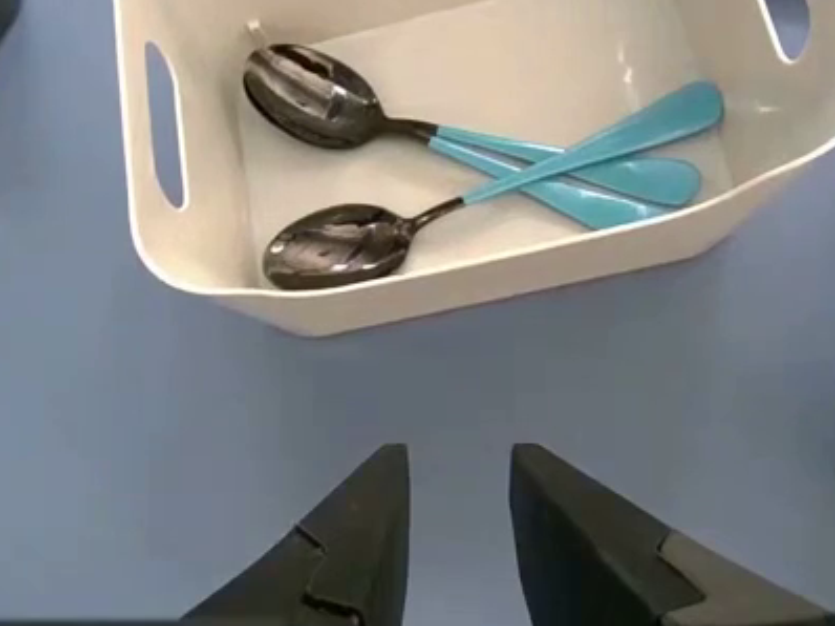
The left/right gap between the gripper fingers and the white bin @ <791, 167> measures 8 cm right.
Pointing the TCP at the white bin @ <791, 167> means moving it in the image up.
